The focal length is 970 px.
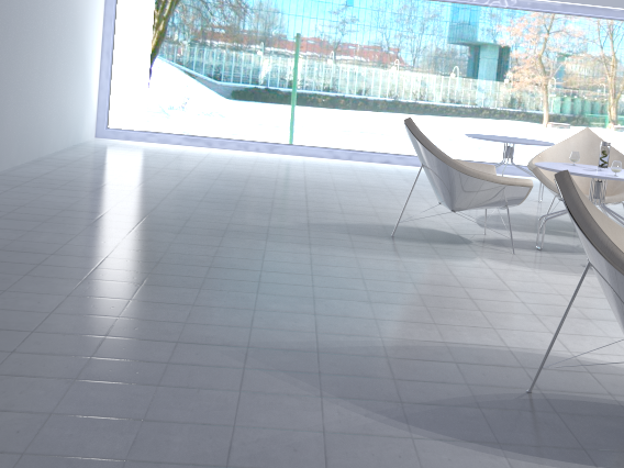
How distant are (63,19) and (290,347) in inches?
245

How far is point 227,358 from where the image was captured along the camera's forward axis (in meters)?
3.38

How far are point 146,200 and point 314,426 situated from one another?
4133 millimetres

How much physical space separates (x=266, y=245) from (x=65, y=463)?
308 centimetres

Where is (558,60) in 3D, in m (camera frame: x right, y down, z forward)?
(3.23, -2.26, 12.47)

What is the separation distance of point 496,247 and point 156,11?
7535 millimetres

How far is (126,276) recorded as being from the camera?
4.45 m

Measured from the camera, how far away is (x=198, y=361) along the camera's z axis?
3315mm

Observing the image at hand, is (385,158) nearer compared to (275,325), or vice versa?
(275,325)

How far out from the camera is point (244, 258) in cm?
506

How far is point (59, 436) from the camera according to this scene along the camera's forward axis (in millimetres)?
2610

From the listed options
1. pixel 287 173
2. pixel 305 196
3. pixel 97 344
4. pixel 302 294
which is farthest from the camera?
pixel 287 173

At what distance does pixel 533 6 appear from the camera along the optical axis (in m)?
10.7

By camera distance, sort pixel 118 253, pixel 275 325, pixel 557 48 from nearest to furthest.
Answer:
pixel 275 325 < pixel 118 253 < pixel 557 48

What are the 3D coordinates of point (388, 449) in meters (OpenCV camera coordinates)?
(0.21, 0.59, 2.69)

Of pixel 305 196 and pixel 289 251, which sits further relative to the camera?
pixel 305 196

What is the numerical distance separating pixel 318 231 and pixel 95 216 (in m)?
1.34

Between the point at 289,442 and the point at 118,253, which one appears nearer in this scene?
the point at 289,442

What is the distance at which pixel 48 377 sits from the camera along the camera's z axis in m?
3.05

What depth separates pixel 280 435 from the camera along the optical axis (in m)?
2.73

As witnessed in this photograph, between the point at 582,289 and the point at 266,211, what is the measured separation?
2.44 meters

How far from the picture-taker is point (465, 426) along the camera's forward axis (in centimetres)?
291

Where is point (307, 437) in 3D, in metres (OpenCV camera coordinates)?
(-0.01, 0.56, 2.73)
